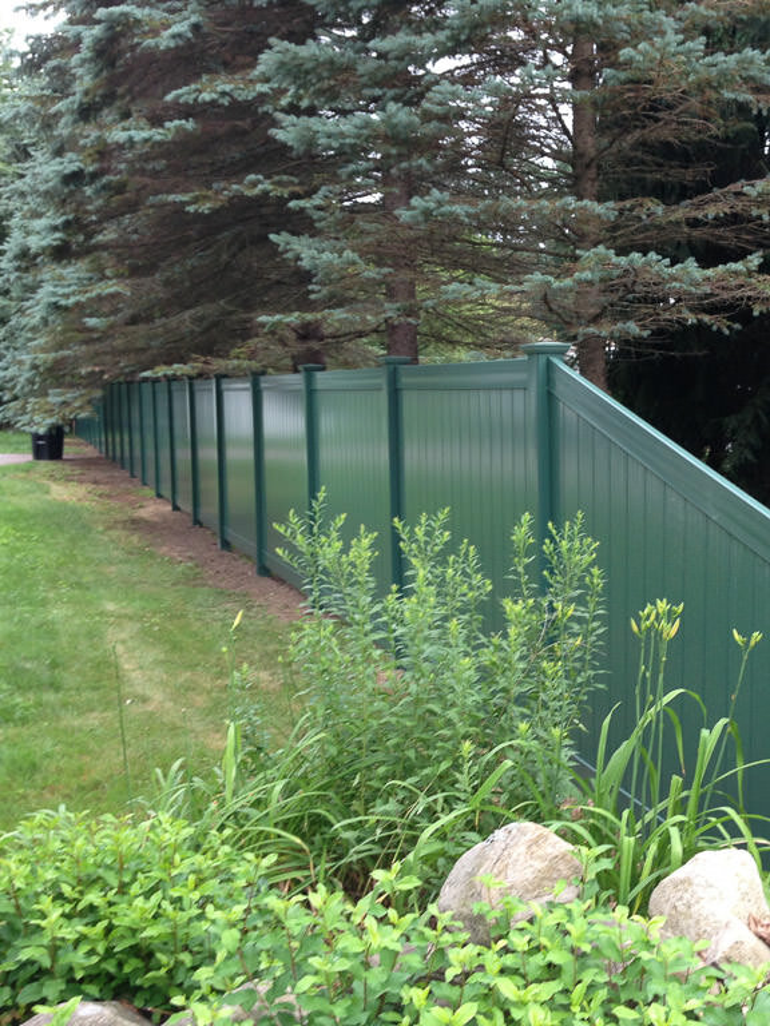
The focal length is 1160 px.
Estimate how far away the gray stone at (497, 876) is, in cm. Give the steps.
Endpoints: (439, 911), (572, 846)
True size ≈ 34.5 cm
Apparent size = √((572 − 439)² + (911 − 846)²) = 148 px
Distance from the camera = focal length × true size ÷ apparent size = 1160 × 34.5 ÷ 148 = 270.4 cm
